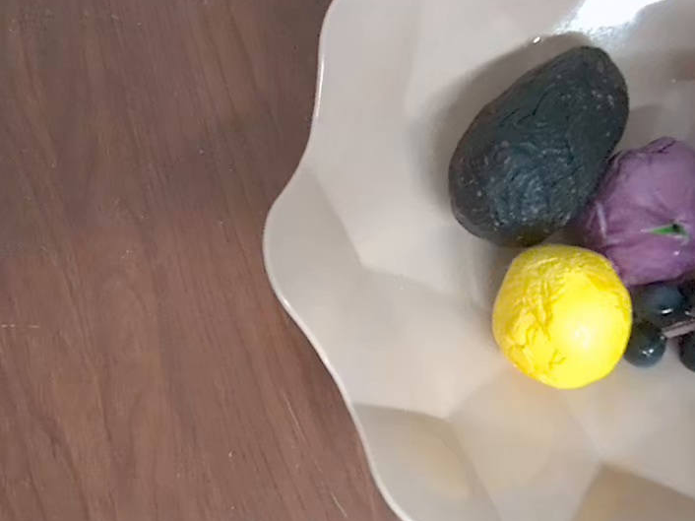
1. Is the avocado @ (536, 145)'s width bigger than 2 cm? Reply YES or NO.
YES
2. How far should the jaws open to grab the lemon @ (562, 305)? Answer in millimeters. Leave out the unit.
51
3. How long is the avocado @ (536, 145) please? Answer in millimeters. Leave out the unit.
86
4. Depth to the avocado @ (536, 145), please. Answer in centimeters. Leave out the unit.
25.3
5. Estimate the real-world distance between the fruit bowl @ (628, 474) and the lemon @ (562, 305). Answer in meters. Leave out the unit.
0.072
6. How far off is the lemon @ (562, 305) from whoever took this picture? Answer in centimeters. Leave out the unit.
25.5
